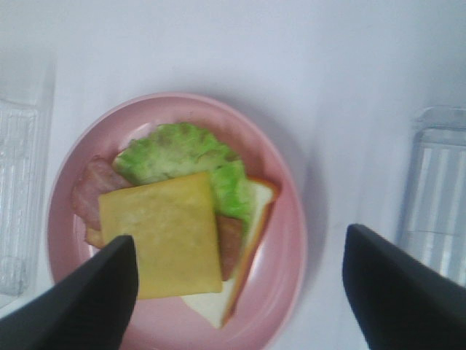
Prompt: With the thin yellow cheese slice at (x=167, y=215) as the fixed target, is the plate at (x=164, y=324) moved down or up in the image?
Options: down | up
Response: up

Prompt: In the camera image, which side of the thin yellow cheese slice is the hand on: right or left?
Options: left | right
Response: right

Prompt: keeping the gripper still, which horizontal direction in the frame should the plate at (x=164, y=324) go to line up with it?
Options: right | left
Response: right

Prompt: Is the gripper's fingertip position past the plate at (x=164, y=324) after moving 190 millimetres forward?
Options: No | Yes
Response: Yes

Prompt: After a forward step of 200 millimetres, would the gripper's fingertips sit beyond the thin yellow cheese slice?
Options: No | Yes
Response: Yes

